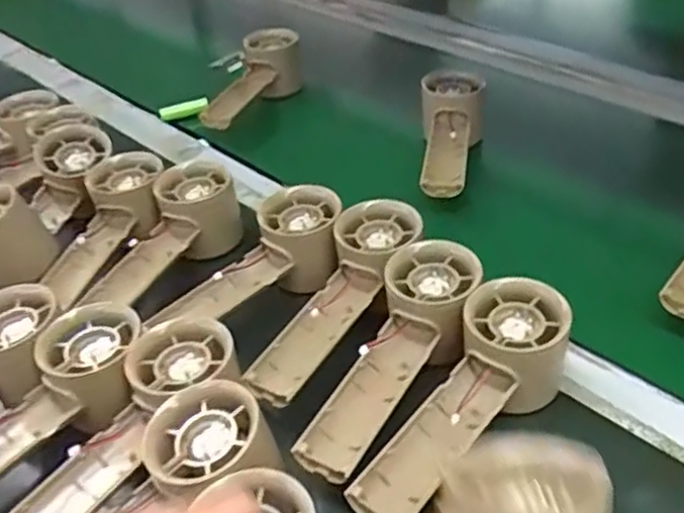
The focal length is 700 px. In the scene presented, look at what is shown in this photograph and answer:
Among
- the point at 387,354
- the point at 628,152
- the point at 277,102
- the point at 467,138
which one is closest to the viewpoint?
the point at 387,354

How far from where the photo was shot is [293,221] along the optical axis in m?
0.483

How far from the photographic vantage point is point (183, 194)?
52.0cm

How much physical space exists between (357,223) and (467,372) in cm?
13.5

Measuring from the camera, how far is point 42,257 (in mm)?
509

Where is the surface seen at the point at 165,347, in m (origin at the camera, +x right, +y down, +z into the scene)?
(-0.099, 0.051, 0.393)

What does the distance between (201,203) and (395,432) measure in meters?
0.241

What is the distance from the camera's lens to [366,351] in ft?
1.239

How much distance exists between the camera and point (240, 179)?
0.618 metres

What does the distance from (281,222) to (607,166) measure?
0.854 m

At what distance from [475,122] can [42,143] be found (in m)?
0.366

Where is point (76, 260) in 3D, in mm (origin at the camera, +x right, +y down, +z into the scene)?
(-191, 3, 508)

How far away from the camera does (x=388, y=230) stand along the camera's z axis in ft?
1.507

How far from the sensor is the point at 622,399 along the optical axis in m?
0.395

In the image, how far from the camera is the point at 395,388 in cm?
38.4

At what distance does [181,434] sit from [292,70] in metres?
0.486

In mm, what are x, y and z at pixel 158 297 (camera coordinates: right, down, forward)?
(-123, 27, 470)

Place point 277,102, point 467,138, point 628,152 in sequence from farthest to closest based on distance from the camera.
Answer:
point 628,152, point 277,102, point 467,138

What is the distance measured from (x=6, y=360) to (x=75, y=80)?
1.730 ft

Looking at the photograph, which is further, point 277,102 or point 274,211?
point 277,102

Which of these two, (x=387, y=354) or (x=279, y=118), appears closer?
(x=387, y=354)

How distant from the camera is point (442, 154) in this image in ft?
1.947
